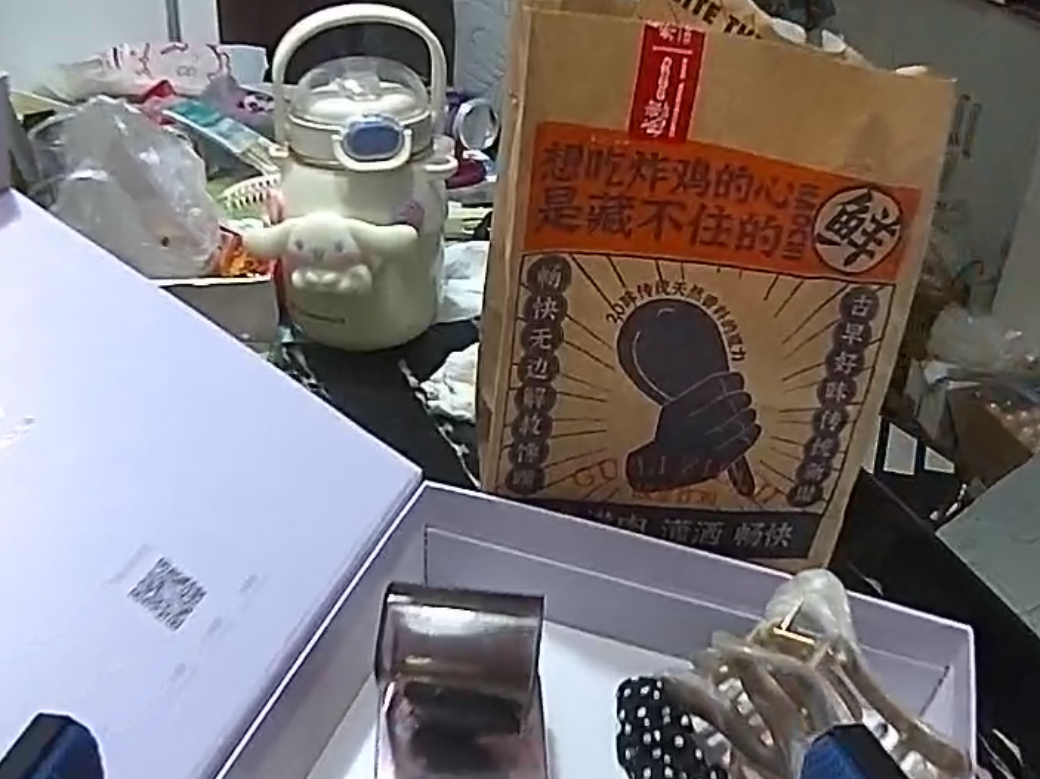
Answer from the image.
### I want the one farther from the camera, the brown paper bag at [713, 206] or the cream character kettle at [360, 200].
cream character kettle

### Can you tell whether the cream character kettle at [360, 200] is broader than 5 cm?
yep

